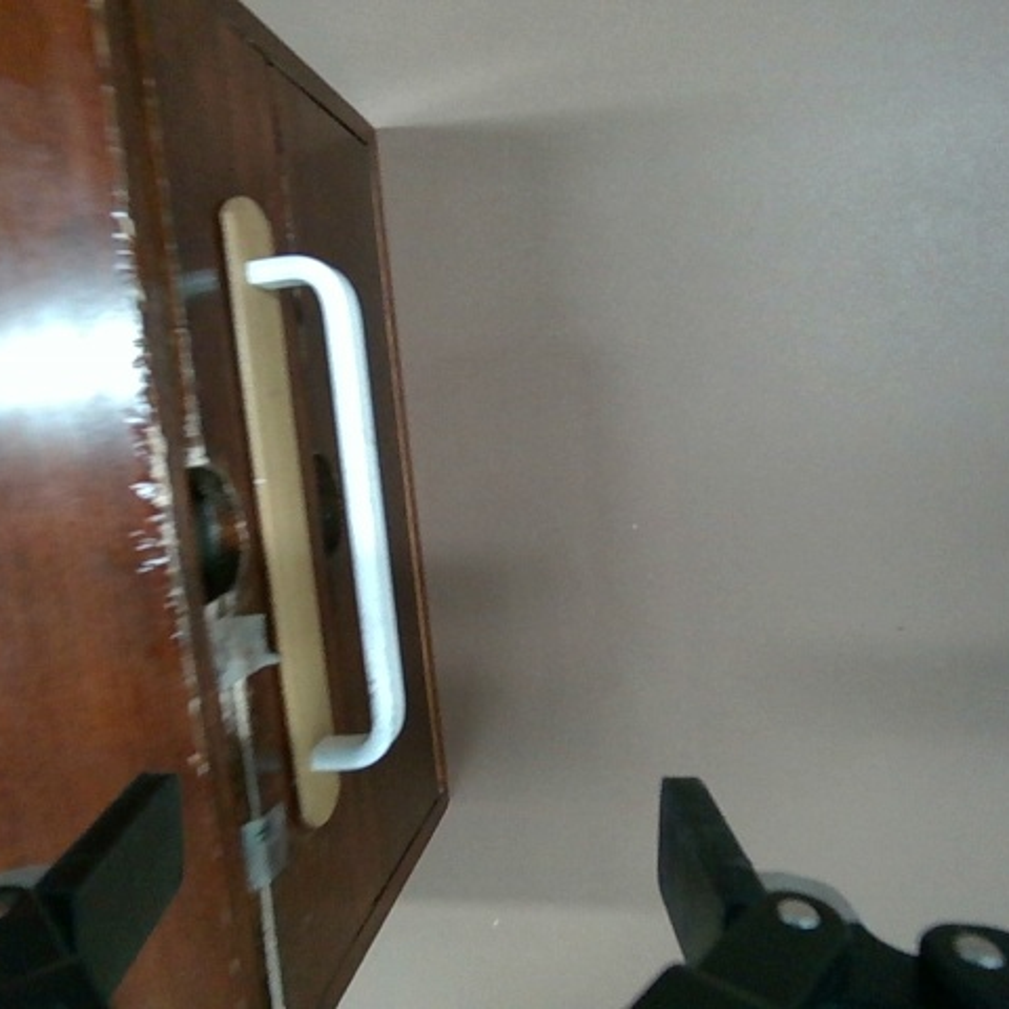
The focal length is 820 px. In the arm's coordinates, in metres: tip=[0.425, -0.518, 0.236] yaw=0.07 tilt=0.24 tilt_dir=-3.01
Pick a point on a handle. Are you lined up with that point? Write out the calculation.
Handle: at (356, 505)
Where the gripper would land: (568, 586)
Offset right in the picture ≈ -0.045 m
Offset up in the picture ≈ 0.056 m
Picture right, in the arm's axes = (cos(yaw), sin(yaw)) = (cos(0.07), sin(0.07)) = (0.998, 0.070)
Picture up, in the arm's axes = (-sin(yaw), cos(yaw)) = (-0.070, 0.998)
Move = offset right × picture right + offset up × picture up = -0.045 × (0.998, 0.070) + 0.056 × (-0.070, 0.998) = (-0.049, 0.053) m
Goal = tip + move = (0.425, -0.518) + (-0.049, 0.053) = (0.376, -0.465) m
Distance to move = √((-0.049)² + 0.053²) = 0.072 m
Lined up (within 0.02 m)? 0.072 ≥ 0.02, so no
